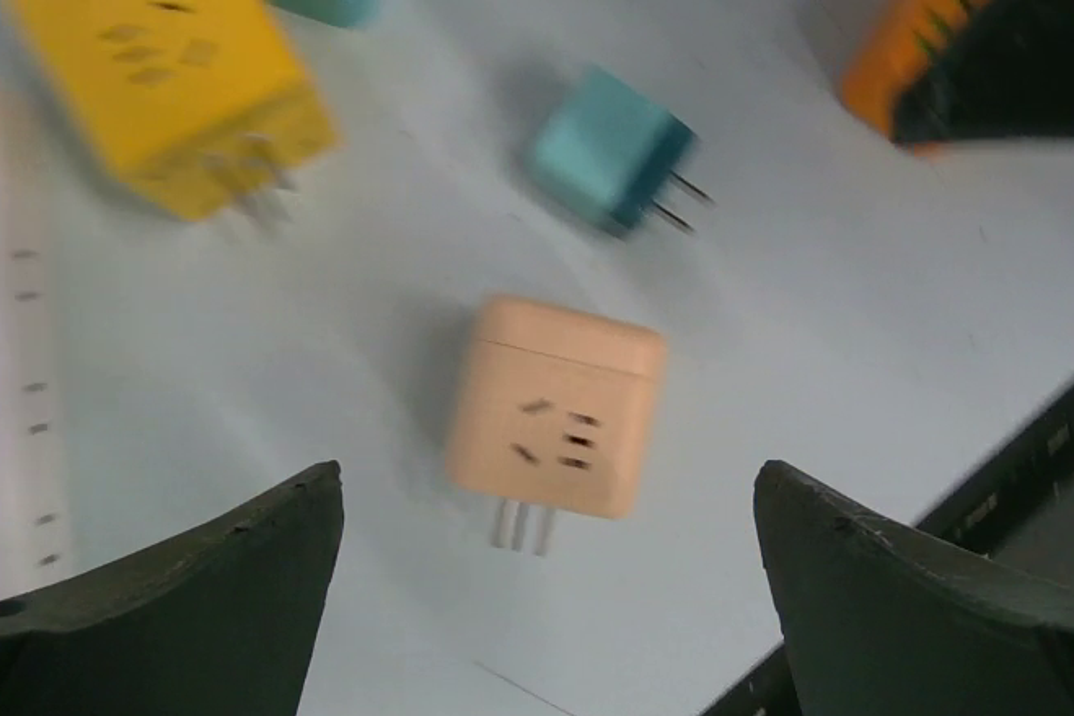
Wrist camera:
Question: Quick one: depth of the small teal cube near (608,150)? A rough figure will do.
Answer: 23 cm

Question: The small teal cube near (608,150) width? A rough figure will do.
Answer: 4 cm

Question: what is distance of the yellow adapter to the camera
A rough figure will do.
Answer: 18 cm

